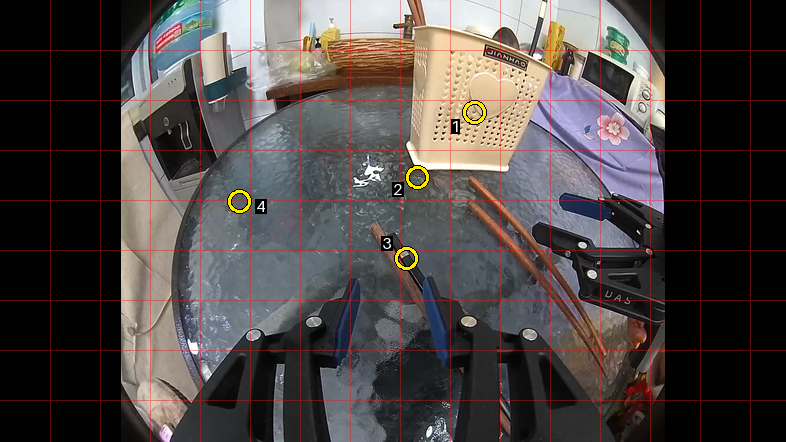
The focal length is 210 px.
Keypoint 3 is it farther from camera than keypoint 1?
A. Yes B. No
B. No
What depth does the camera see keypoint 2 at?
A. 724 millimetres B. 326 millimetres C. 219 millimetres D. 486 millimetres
C. 219 millimetres
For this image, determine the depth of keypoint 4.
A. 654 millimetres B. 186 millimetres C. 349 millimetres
B. 186 millimetres
